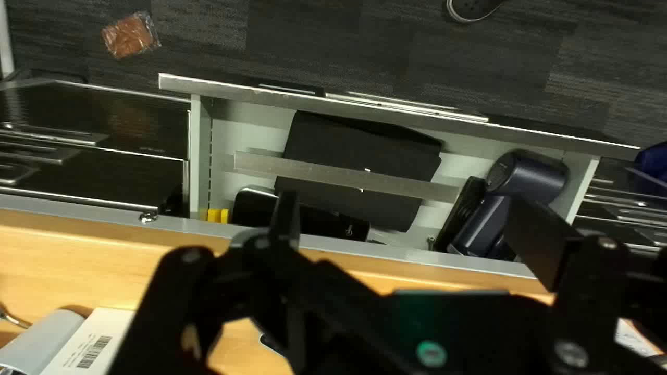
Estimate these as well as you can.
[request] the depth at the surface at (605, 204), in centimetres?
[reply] 84.4 cm
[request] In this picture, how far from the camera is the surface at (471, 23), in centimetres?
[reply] 132.6 cm
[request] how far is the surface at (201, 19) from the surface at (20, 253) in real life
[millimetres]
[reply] 1118 mm
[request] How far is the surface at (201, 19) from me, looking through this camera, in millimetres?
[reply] 1341 mm
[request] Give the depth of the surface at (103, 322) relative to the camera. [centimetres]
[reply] 46.1 cm
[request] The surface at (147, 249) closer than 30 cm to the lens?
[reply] No
